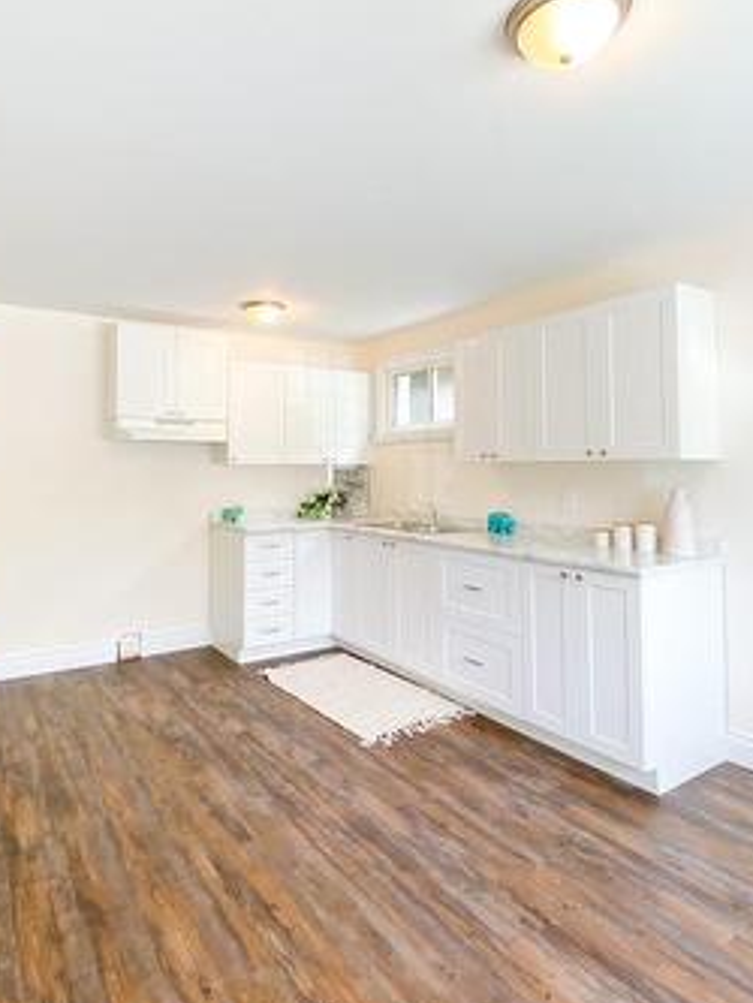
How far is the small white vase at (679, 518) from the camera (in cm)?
303.1
